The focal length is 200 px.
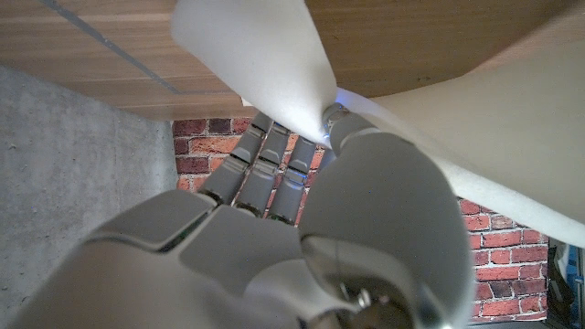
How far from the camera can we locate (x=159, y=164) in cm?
81.1

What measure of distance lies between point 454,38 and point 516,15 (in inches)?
3.10

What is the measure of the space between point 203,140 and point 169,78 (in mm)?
341

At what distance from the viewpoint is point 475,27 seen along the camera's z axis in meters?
0.35

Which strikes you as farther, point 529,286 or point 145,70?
point 529,286

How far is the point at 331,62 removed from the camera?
0.43 meters

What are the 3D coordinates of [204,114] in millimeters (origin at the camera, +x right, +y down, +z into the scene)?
(-332, -190, 733)

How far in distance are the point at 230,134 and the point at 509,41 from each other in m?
0.78

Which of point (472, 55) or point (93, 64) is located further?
point (472, 55)

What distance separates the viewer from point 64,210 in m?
0.46

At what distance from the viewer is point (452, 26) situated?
1.124 feet

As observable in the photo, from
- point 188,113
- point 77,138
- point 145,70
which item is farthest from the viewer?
point 188,113

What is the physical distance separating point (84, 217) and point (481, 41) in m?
0.95

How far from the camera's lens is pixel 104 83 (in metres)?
0.46

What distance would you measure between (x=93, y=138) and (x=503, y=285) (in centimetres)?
155.7

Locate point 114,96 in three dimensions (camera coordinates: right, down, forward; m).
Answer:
(-0.472, -0.181, 0.529)

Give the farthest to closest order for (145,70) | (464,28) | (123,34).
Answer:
(145,70)
(464,28)
(123,34)

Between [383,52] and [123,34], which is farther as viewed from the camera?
[383,52]

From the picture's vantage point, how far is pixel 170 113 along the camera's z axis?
0.70m

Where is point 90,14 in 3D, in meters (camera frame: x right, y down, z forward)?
(-0.276, -0.195, 0.272)

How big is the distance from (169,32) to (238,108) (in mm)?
370

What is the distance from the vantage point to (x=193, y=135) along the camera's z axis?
777 millimetres

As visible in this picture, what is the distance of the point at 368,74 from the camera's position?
499 mm
